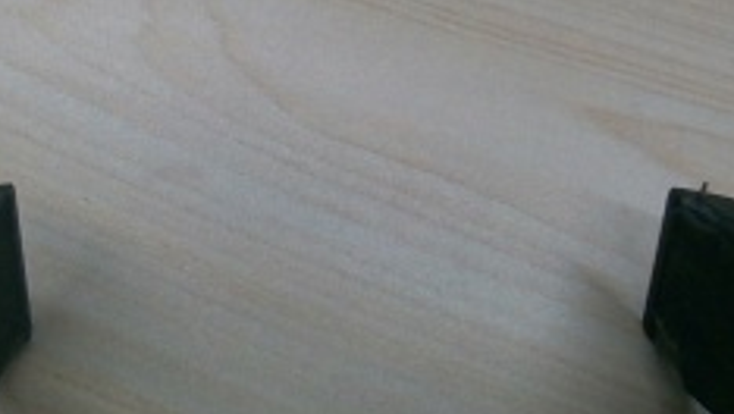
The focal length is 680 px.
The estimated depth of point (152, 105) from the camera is 113 mm.
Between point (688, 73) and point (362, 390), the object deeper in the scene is point (688, 73).
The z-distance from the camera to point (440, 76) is 122 mm.
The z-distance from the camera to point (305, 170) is 111 mm.
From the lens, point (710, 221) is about 81 mm away.
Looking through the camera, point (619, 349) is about 105 mm away.
